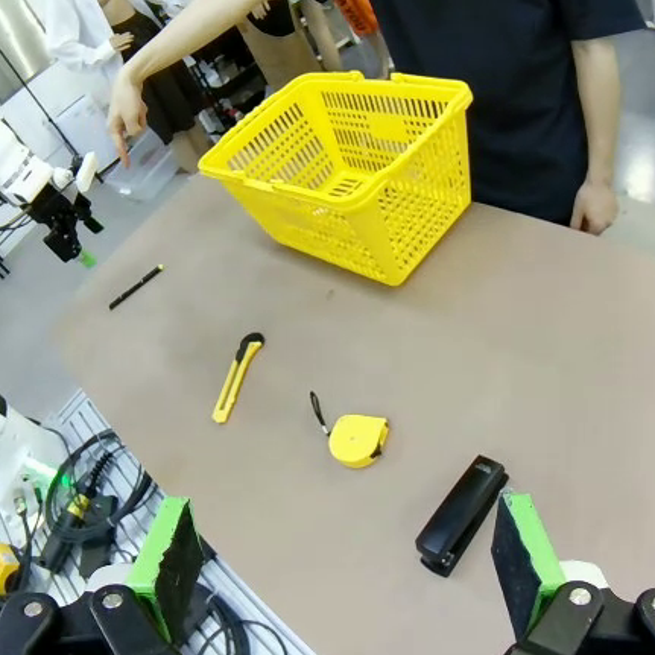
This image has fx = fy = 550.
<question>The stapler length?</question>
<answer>approx. 12.1 cm</answer>
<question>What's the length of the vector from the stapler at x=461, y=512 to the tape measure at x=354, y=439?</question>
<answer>approx. 15.9 cm</answer>
